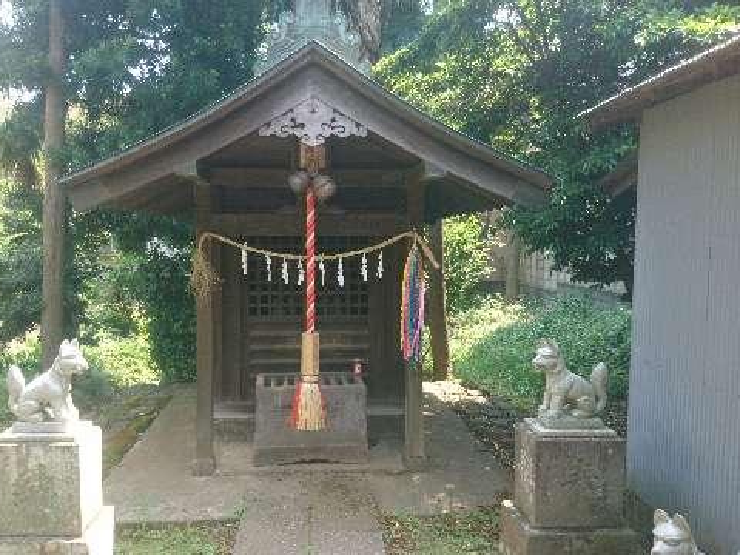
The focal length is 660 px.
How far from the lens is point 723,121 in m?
5.74

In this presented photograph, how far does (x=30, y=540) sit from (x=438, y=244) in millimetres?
9259

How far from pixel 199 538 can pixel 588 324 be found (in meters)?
11.8

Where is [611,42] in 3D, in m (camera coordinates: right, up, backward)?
(3.38, 3.30, -9.58)

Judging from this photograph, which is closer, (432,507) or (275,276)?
(432,507)

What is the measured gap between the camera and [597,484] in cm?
541

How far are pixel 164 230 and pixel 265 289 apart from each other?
3.58 metres

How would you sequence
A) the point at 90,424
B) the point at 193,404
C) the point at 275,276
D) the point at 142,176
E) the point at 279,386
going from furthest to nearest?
the point at 193,404 → the point at 275,276 → the point at 279,386 → the point at 142,176 → the point at 90,424

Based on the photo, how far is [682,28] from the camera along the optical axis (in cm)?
824

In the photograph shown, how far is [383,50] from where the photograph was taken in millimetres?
18234

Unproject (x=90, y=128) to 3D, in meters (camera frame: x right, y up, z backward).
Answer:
(-4.92, 2.62, -11.32)

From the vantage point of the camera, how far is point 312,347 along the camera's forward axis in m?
6.93

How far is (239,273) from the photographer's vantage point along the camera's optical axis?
9.03 m

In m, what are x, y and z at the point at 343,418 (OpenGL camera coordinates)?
(-0.31, -1.63, -7.63)

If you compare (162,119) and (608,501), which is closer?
(608,501)

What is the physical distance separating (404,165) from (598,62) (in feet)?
13.1

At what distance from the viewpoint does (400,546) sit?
5805 millimetres

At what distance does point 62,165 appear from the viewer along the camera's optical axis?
10458mm

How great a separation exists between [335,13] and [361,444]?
7096 millimetres

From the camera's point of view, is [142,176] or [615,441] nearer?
[615,441]

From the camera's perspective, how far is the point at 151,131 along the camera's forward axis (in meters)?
10.7

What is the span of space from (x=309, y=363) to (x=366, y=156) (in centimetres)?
288

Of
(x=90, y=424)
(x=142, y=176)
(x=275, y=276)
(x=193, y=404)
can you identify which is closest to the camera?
(x=90, y=424)
